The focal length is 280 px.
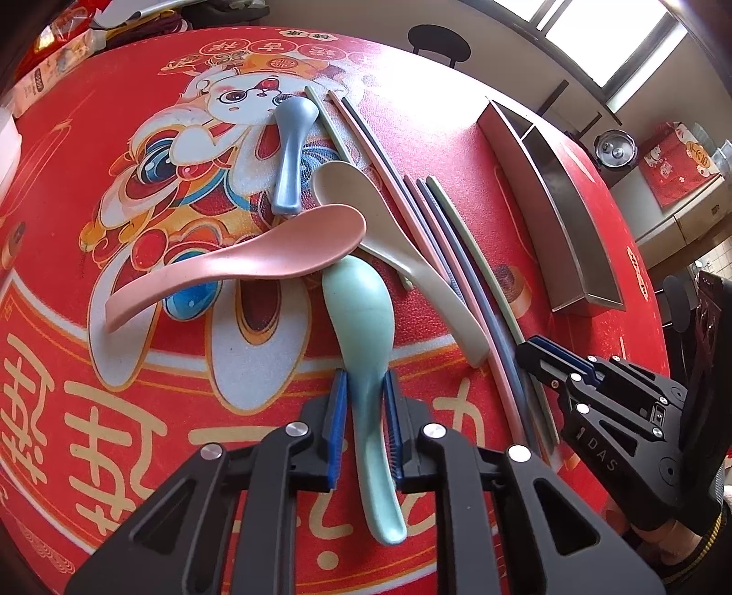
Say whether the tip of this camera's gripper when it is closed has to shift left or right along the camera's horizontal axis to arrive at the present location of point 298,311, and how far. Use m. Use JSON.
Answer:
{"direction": "left", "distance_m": 0.033}

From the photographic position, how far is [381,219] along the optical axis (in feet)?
0.515

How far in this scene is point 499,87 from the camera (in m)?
0.925

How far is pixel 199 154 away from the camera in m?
0.155

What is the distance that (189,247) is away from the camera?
0.132 m

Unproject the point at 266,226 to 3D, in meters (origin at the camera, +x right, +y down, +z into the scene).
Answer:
(-0.055, -0.045, 0.150)

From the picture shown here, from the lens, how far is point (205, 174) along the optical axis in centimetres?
15.1

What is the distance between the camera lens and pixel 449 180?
0.215 metres

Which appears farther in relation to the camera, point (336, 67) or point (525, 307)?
point (336, 67)

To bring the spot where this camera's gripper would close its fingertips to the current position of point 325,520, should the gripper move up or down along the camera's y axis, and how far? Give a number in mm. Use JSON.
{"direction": "down", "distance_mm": 67}

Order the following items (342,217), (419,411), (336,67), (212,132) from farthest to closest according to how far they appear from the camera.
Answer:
(336,67) > (212,132) > (342,217) > (419,411)

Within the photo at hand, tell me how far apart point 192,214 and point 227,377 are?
0.097m

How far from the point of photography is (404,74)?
0.299 metres

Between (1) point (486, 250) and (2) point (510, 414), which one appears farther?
(1) point (486, 250)

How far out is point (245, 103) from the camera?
0.188 meters

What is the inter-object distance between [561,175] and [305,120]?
295 mm

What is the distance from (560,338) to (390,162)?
0.195 meters

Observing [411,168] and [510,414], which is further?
[411,168]

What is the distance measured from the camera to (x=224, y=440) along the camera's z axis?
105 millimetres

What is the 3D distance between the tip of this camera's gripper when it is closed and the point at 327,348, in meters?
0.023

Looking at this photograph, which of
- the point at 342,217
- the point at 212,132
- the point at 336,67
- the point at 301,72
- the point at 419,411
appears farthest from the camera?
the point at 336,67

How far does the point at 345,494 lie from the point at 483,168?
293 mm

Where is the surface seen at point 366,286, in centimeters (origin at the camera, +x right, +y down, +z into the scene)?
(0.1, -0.8, 12.9)

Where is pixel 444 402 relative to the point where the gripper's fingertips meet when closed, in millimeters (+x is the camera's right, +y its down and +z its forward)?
(44, 18, 12)

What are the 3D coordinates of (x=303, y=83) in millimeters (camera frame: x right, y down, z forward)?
(-63, -228, 221)

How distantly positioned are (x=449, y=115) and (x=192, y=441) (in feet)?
1.260

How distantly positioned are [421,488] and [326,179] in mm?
155
